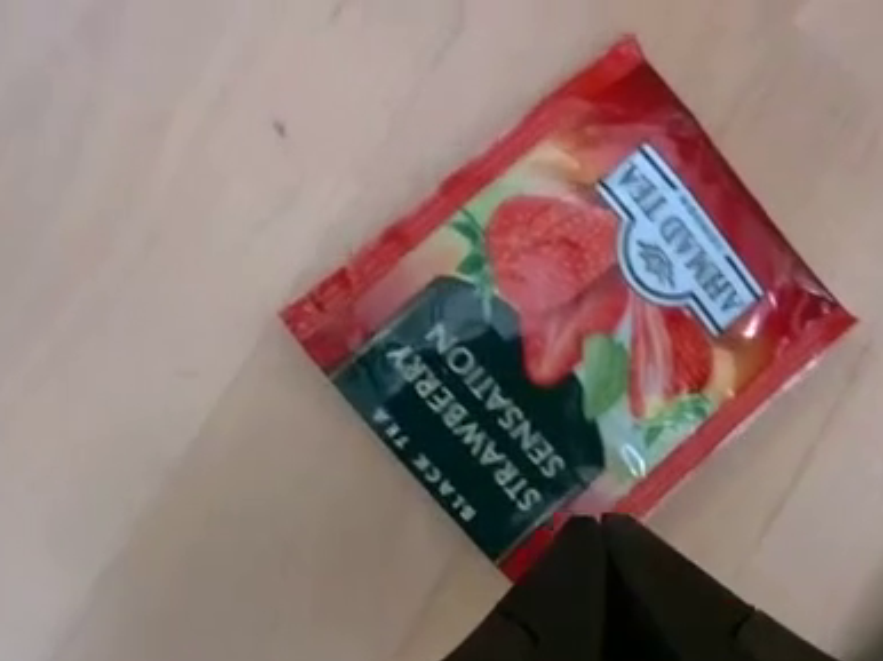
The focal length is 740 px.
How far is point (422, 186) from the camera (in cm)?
11.7
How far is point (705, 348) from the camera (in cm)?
12.2
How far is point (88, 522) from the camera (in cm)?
11.1
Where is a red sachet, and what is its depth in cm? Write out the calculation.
Location: (566, 328)
Opposite edges: (403, 463), (744, 185)
Apparent span = √((744 − 403)² + (463 − 185)²) = 440 px
True span ≈ 7.2 cm
Depth = focal length × true span ÷ apparent span = 740 × 7.2 ÷ 440 = 12.1 cm
